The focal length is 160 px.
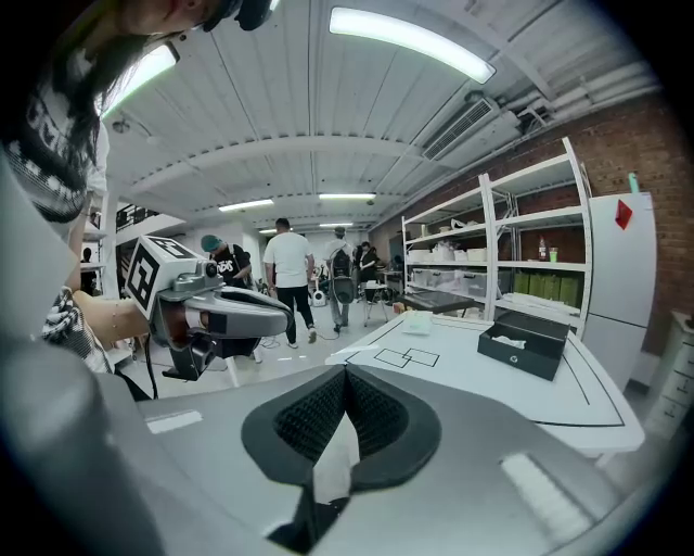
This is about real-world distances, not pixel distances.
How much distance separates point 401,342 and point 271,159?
3.234 m

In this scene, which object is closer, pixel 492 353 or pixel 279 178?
pixel 492 353

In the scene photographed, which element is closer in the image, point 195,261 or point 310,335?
point 195,261

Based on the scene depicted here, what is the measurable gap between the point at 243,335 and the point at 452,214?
3.486 m

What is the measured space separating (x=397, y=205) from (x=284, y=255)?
422.9 centimetres

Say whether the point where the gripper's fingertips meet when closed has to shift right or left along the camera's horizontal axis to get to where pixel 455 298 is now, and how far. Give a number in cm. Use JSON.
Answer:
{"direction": "right", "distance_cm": 118.5}

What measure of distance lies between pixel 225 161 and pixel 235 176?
2.667 ft

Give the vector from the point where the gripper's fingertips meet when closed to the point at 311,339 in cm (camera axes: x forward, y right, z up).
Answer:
(223.3, -50.1, -79.2)

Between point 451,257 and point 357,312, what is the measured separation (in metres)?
2.194

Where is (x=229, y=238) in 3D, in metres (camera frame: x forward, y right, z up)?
(4.729, -3.898, 1.473)

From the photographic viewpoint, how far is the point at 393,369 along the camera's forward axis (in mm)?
410

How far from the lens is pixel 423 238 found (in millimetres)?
2712

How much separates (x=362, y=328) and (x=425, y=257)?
168.7cm

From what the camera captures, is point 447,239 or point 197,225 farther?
point 197,225

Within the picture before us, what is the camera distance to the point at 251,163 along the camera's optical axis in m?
2.262

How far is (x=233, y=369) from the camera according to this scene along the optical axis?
1198 millimetres

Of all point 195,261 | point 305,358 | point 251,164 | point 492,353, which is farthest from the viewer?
point 251,164

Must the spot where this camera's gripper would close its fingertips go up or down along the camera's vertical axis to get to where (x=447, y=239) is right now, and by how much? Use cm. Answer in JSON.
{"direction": "up", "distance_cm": 80.6}

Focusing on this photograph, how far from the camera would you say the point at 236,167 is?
7.448ft

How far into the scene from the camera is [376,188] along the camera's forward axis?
11.774 ft

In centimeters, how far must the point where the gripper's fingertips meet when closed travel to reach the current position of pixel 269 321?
8.3

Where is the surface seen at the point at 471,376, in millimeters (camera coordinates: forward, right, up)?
(325, 319, -239)

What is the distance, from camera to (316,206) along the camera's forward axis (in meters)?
4.841

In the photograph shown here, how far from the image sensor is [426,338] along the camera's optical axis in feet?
1.835

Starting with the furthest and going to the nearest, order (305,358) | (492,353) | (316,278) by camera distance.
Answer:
1. (316,278)
2. (305,358)
3. (492,353)

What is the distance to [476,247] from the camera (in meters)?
2.234

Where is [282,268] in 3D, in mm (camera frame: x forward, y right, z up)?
(1920, -773, 166)
